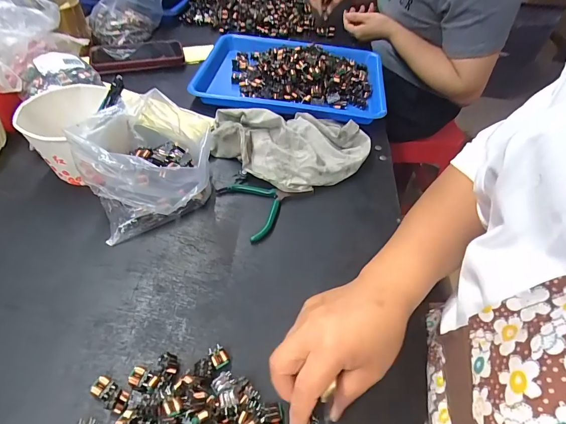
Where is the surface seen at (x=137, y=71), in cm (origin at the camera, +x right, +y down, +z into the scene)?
(-26.0, -25.2, 62.6)

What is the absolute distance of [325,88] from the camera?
1.954 feet

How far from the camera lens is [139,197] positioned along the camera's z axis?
15.04 inches

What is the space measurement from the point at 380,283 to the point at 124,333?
0.24m

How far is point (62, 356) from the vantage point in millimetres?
315

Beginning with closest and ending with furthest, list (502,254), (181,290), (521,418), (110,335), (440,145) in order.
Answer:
1. (521,418)
2. (502,254)
3. (110,335)
4. (181,290)
5. (440,145)

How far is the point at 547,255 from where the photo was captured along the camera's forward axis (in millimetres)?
206

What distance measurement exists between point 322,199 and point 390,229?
95mm

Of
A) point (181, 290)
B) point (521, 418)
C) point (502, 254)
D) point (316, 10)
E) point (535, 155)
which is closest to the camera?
point (521, 418)

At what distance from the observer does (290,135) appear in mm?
467

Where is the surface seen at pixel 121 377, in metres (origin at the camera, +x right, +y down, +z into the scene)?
(-0.141, 0.144, 0.306)

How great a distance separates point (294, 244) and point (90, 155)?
0.23 meters

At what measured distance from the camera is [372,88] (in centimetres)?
62.7

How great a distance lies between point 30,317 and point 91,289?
5.6 centimetres

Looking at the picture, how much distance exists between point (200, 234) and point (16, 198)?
0.757 ft

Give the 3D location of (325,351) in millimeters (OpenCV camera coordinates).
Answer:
(31, 103, 257)

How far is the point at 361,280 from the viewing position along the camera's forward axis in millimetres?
312

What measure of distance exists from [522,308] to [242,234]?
28.6 centimetres

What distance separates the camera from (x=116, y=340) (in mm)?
327

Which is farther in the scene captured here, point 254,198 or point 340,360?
point 254,198

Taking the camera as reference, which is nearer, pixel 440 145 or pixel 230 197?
pixel 230 197

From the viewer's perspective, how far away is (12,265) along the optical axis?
37.0cm

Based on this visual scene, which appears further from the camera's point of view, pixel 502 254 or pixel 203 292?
pixel 203 292
